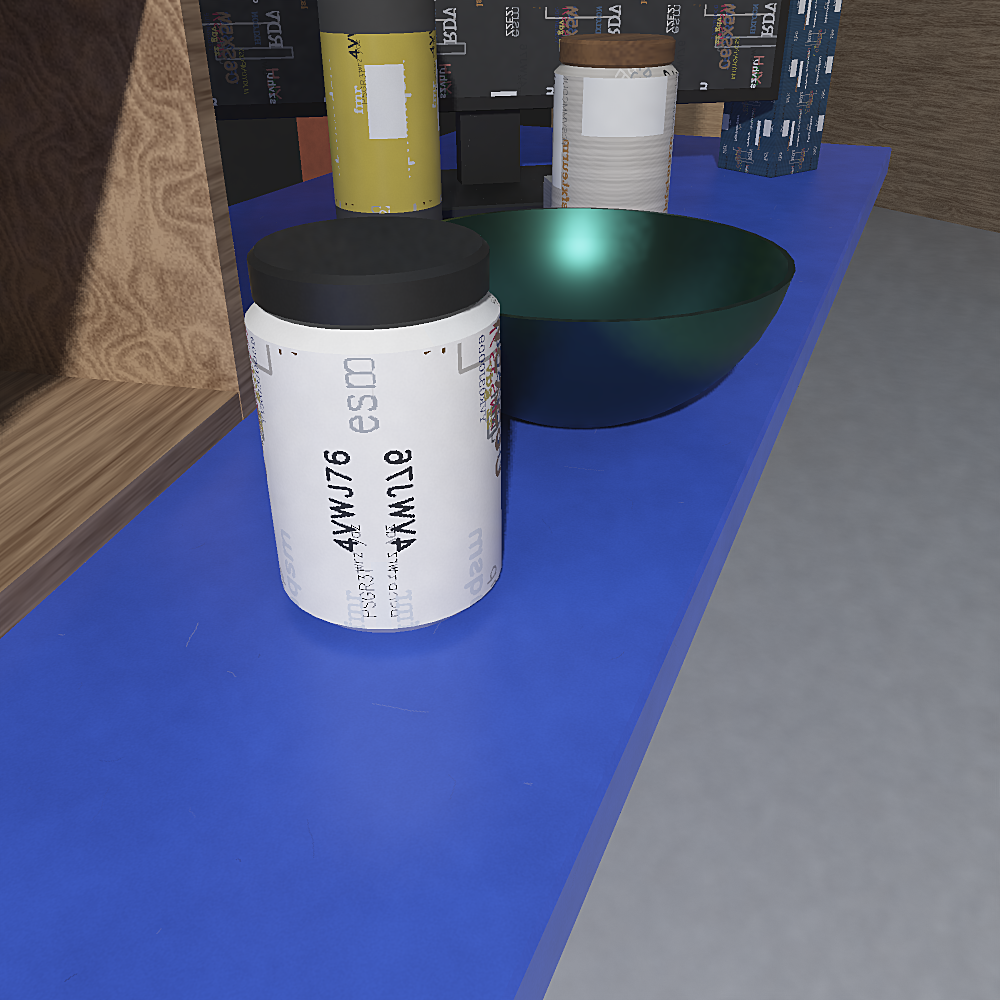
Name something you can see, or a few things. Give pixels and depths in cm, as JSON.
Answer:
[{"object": "bowl", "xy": [622, 284], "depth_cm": 52.6}]

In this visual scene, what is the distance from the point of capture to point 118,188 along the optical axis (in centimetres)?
40.9

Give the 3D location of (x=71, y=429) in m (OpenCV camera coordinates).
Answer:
(-0.185, -0.030, 0.410)

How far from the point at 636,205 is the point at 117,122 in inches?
12.96

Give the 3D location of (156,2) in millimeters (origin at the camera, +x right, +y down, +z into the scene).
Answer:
(-133, -192, 368)

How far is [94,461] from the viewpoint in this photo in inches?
15.11

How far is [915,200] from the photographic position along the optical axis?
413.5 cm

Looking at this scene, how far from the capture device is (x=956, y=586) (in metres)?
1.694

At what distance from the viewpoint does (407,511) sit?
0.280 m

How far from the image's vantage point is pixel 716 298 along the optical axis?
1.610 ft

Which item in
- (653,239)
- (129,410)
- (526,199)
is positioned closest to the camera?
(129,410)

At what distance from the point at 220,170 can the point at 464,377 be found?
20.5 centimetres

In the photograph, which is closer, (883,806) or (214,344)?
(214,344)

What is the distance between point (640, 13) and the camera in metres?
0.830

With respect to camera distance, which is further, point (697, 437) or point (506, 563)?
point (697, 437)

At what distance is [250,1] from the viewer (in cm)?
76.4

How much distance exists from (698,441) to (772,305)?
0.222ft
